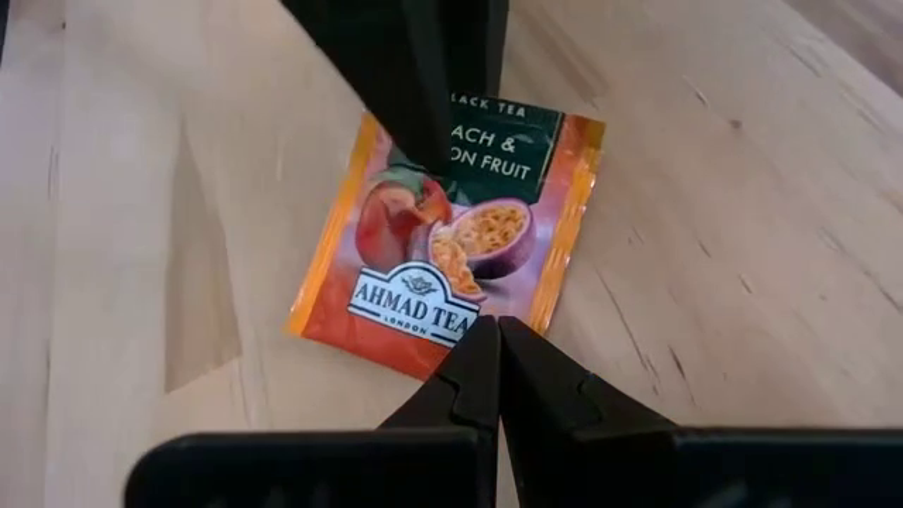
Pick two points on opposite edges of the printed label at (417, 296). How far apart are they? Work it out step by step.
True span: about 1.8 cm
Opposite edges: (405, 332), (429, 264)
Span in pixels = sqrt((429 - 405)^2 + (332 - 264)^2) = 72 px
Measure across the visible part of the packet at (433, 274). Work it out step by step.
True span: about 7.3 cm
Opposite edges: (400, 371), (495, 100)
Span in pixels = sqrt((495 - 400)^2 + (371 - 100)^2) = 287 px
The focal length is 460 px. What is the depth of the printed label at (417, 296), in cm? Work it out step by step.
Depth = focal length * true span / span in pixels = 460 * 1.8 / 72 = 11.5 cm
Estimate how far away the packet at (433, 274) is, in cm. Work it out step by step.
Depth = focal length * true span / span in pixels = 460 * 7.3 / 287 = 11.7 cm
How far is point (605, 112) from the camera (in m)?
0.127
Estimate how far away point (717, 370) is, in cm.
9.7
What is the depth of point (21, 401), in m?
0.163
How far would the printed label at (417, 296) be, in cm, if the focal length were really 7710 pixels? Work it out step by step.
Depth = focal length * true span / span in pixels = 7710 * 1.8 / 72 = 192.8 cm
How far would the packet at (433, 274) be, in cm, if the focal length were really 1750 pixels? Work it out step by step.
Depth = focal length * true span / span in pixels = 1750 * 7.3 / 287 = 44.5 cm
